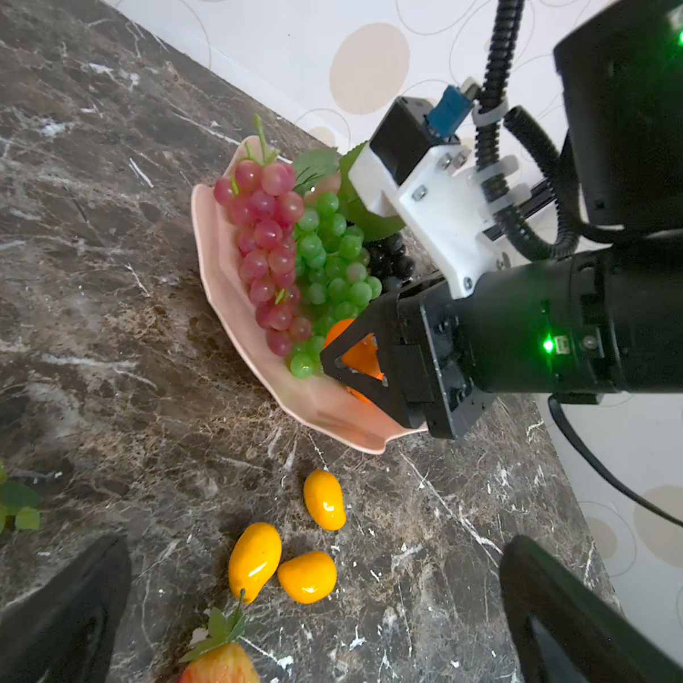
> Give me the width of the larger yellow fruit at (255, 556), please.
1.0 inches.
> the depth at the larger yellow fruit at (255, 556)?
8.4 inches.
